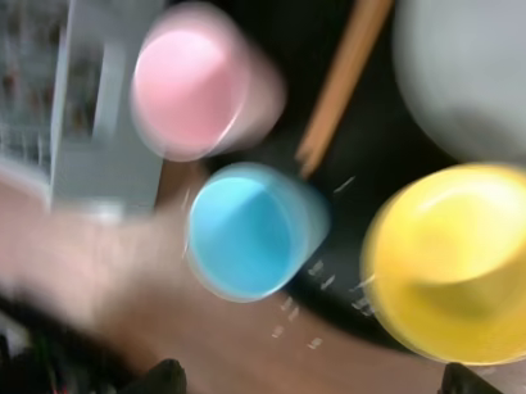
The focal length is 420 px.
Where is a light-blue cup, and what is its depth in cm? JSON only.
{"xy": [259, 220], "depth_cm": 29.9}
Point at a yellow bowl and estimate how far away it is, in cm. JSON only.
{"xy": [480, 256], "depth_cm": 29.0}
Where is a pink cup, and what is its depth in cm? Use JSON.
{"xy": [205, 89], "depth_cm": 29.5}
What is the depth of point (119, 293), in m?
0.417
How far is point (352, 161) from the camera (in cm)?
31.5
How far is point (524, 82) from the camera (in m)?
0.269
